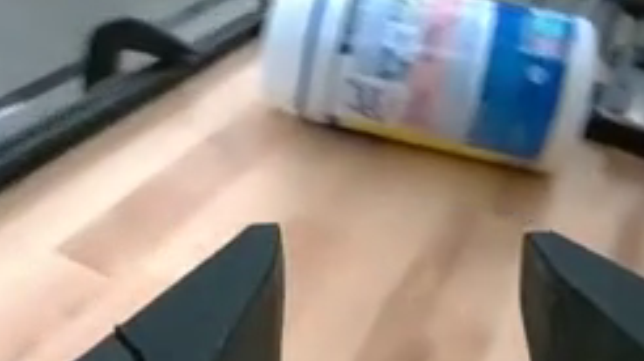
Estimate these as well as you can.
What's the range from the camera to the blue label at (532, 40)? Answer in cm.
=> 53.6 cm
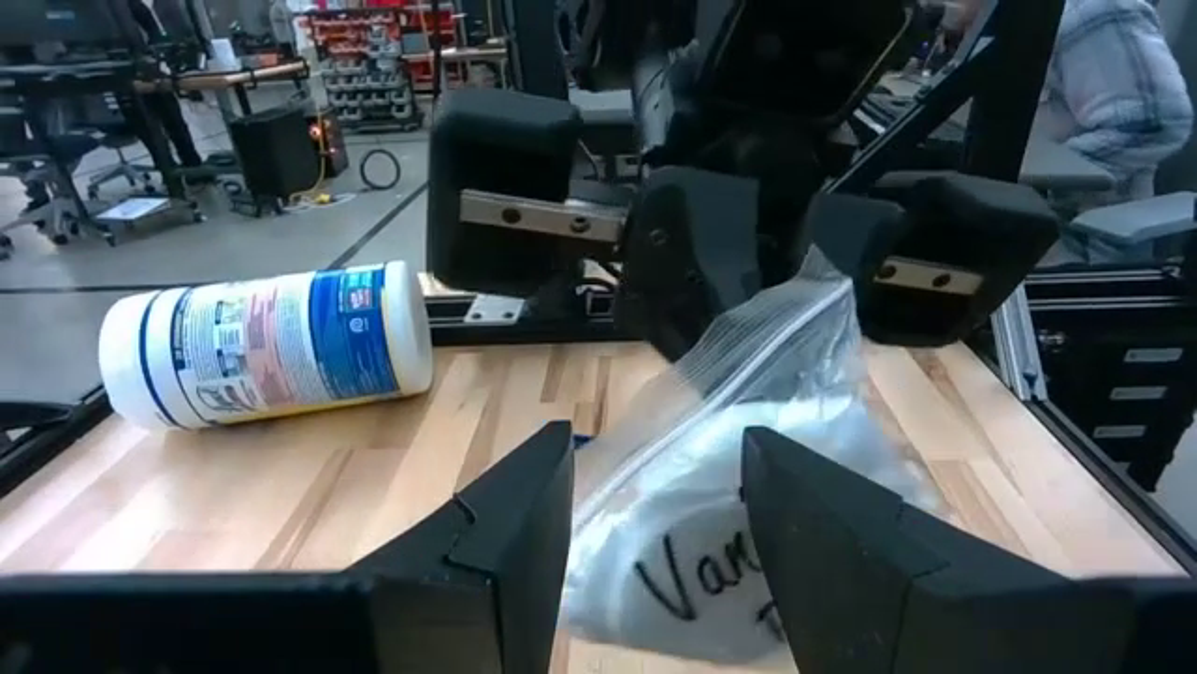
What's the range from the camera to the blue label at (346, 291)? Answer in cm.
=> 44.0 cm
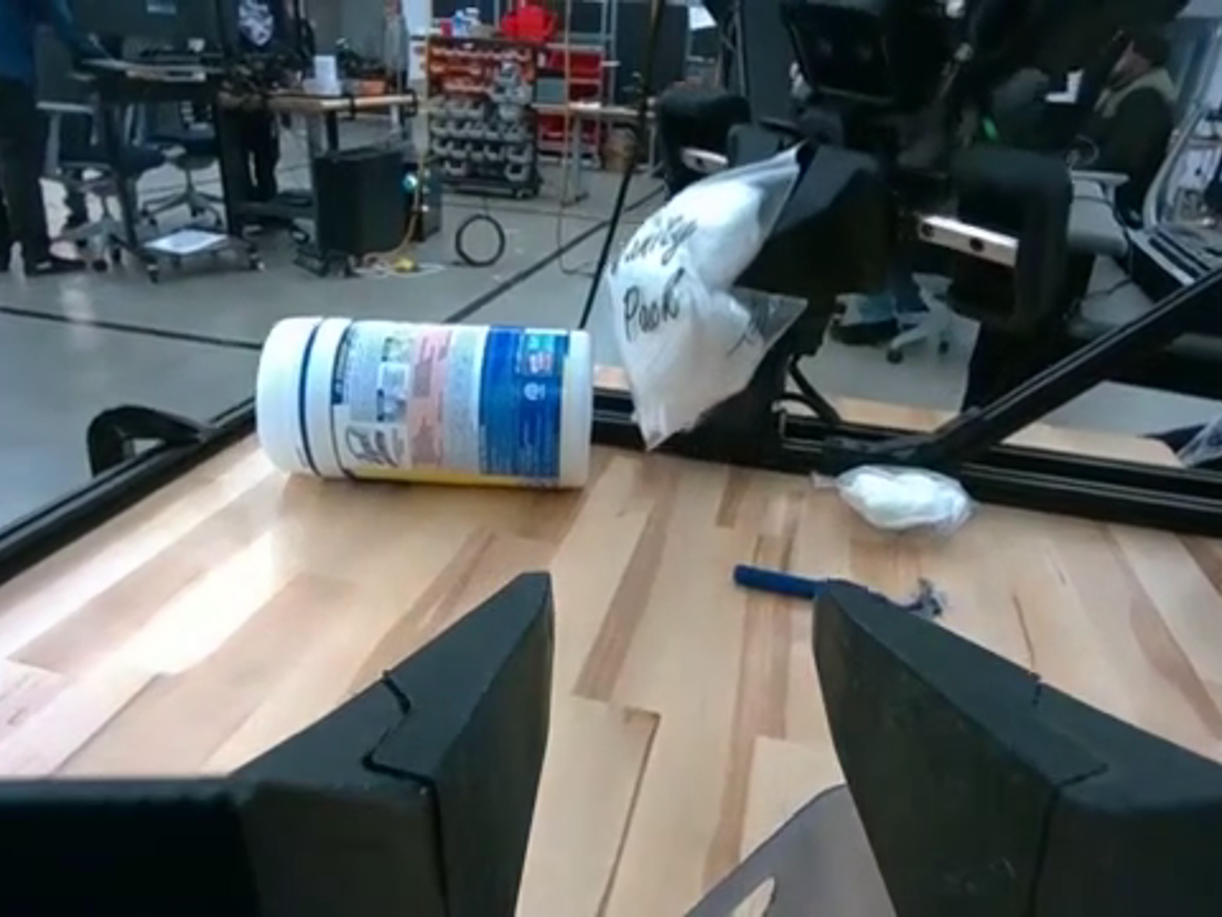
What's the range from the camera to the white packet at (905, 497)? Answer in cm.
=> 52.4 cm
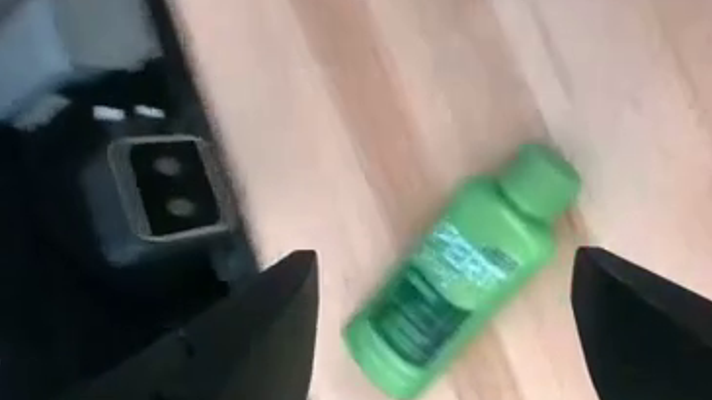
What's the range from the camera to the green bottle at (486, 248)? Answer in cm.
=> 19.3 cm
